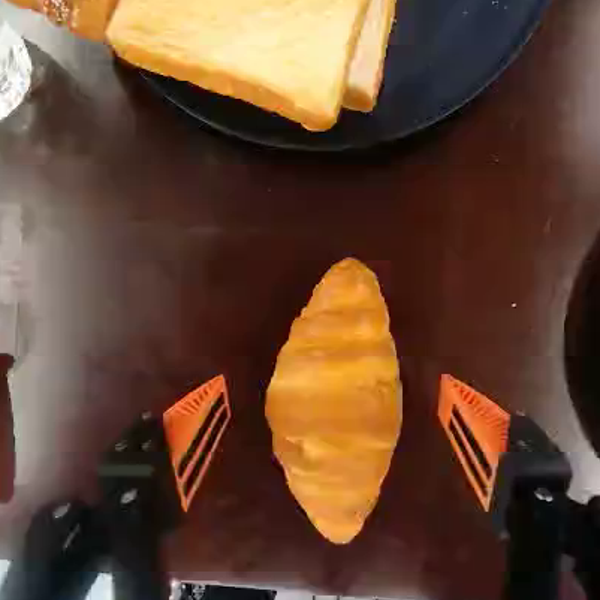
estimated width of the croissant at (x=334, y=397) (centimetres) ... 6
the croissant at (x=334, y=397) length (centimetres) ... 14
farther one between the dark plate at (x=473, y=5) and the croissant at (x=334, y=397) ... dark plate
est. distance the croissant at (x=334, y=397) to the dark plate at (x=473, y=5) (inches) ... 9
